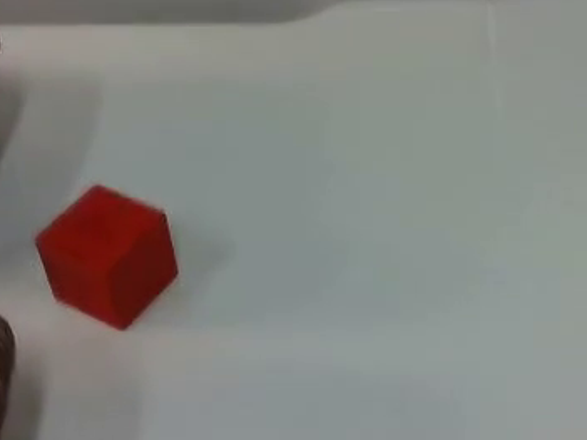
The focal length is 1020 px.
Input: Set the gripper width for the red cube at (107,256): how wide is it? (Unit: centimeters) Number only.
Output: 6.7
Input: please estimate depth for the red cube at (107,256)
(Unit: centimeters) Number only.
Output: 52.9
